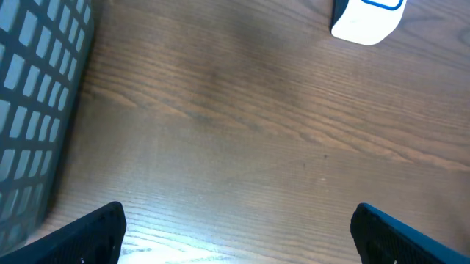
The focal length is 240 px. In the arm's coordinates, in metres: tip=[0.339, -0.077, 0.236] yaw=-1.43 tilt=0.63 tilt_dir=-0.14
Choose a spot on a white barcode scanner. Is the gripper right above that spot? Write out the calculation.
White barcode scanner: pixel (366, 18)
Spot straight below the gripper: (200, 181)
Gap right in the picture ≈ 0.236 m
Gap up in the picture ≈ 0.243 m
Picture right, in the arm's axes = (cos(yaw), sin(yaw)) = (cos(-1.43), sin(-1.43)) = (0.140, -0.990)
Picture up, in the arm's axes = (-sin(yaw), cos(yaw)) = (0.990, 0.140)
Move = gap right · picture right + gap up · picture up = 0.236 · (0.140, -0.990) + 0.243 · (0.990, 0.140) = (0.274, -0.200) m
Goal = tip + move = (0.339, -0.077) + (0.274, -0.200) = (0.613, -0.277) m
Length of the move = √(0.274² + (-0.200)²) = 0.339 m
Lined up (within 0.02 m)? 0.339 ≥ 0.02, so no
